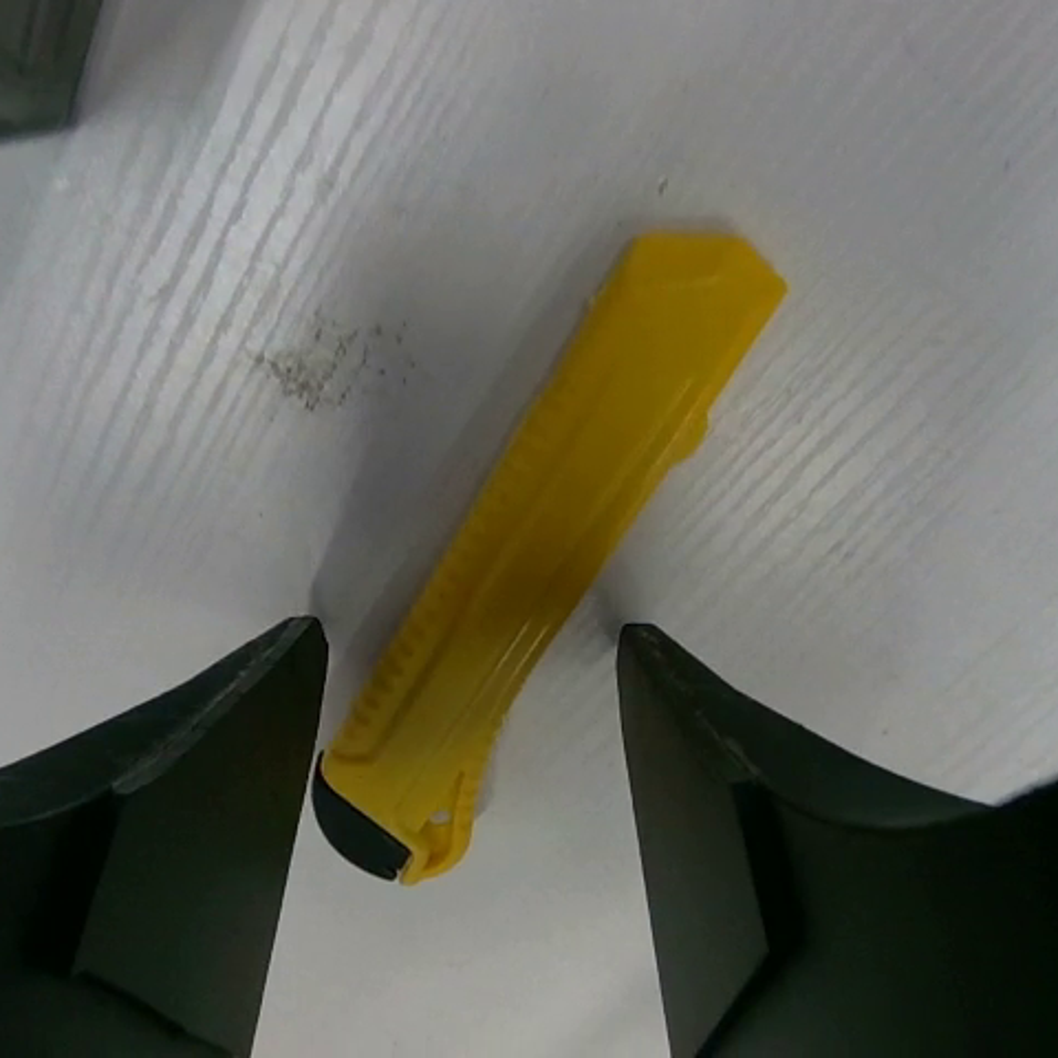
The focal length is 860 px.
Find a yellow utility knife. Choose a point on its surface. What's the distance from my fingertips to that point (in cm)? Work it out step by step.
Where the fingertips would meet: at (467, 642), depth ≈ 14.9 cm
Yellow utility knife: at (688, 303), depth ≈ 12.0 cm
Forward = object depth - fingertip depth = 12.0 - 14.9 = -2.9 cm
Right of the fingertips ≈ 3.2 cm
Down from the fingertips ≈ -5.1 cm
Straight-line distance = √(forward² + right² + down²) = √((-2.9)² + 3.2² + (-5.1)²) = 6.7 cm
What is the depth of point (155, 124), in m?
0.116
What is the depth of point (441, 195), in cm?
11.9
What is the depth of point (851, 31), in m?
0.109
